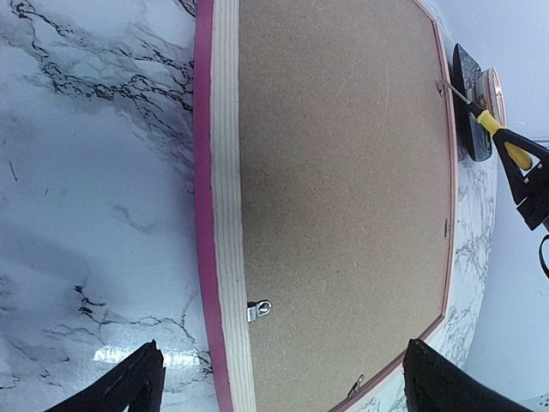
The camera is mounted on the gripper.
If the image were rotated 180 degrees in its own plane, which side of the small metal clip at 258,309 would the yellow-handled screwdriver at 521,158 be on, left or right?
left
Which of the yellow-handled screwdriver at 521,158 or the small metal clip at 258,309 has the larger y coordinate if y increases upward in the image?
the yellow-handled screwdriver
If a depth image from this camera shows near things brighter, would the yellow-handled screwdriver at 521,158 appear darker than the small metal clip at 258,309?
yes
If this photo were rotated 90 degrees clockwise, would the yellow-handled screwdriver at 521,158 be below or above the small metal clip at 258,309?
below
